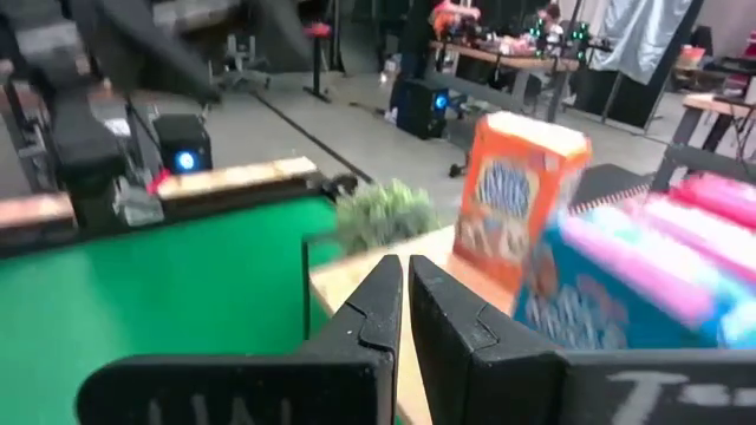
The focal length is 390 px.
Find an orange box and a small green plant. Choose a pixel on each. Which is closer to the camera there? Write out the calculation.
Orange box: pixel (528, 154), depth ≈ 26.8 cm
Small green plant: pixel (386, 214), depth ≈ 44.7 cm
Comparison: 26.8 < 44.7
Answer: orange box
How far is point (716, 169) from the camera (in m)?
2.249
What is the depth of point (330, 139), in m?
3.521
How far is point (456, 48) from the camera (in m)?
3.336
